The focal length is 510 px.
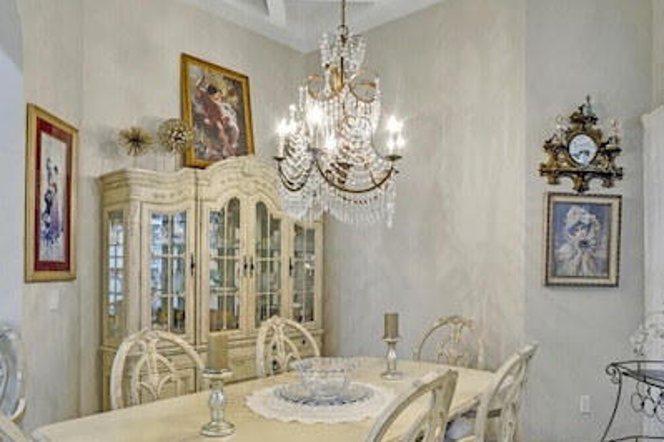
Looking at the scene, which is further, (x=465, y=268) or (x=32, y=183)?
(x=465, y=268)

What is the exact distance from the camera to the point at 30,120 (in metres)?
2.77

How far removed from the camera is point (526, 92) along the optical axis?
346 centimetres

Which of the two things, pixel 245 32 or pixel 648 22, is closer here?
pixel 648 22

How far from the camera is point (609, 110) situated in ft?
11.4

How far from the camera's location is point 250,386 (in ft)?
8.14

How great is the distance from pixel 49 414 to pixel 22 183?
1.26m

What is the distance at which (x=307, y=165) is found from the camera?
8.58ft

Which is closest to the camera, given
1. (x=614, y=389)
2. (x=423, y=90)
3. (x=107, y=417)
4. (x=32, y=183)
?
(x=107, y=417)

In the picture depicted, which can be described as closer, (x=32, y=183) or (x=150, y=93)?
(x=32, y=183)

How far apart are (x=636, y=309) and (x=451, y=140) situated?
175 cm

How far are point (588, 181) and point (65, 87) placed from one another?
10.8ft

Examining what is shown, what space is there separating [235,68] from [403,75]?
53.0 inches

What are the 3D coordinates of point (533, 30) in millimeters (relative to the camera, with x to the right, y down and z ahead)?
(1358, -1264, 3495)

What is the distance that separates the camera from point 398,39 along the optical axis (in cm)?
416

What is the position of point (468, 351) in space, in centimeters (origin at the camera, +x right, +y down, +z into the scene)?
(96, 92, 348)

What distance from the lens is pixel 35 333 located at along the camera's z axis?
277 centimetres

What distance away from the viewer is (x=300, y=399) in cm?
213

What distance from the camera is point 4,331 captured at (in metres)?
2.58

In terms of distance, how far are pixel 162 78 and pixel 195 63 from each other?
0.32 m

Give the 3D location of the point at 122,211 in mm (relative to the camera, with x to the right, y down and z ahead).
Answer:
(-1276, -42, 3286)

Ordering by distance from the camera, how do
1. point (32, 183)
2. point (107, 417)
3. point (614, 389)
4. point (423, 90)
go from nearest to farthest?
point (107, 417)
point (32, 183)
point (614, 389)
point (423, 90)

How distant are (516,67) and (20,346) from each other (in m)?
3.34
